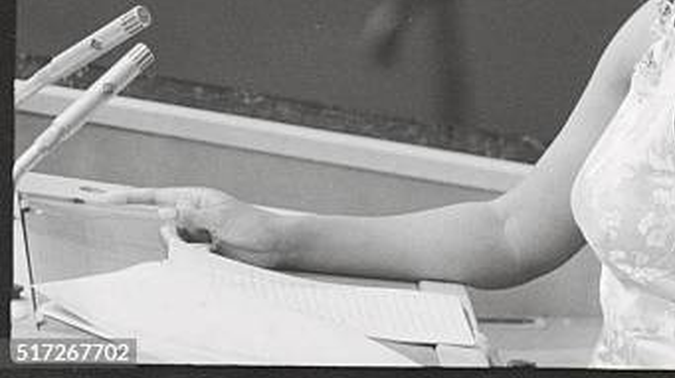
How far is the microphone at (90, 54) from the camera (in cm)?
646.9
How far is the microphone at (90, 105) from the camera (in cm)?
631.6
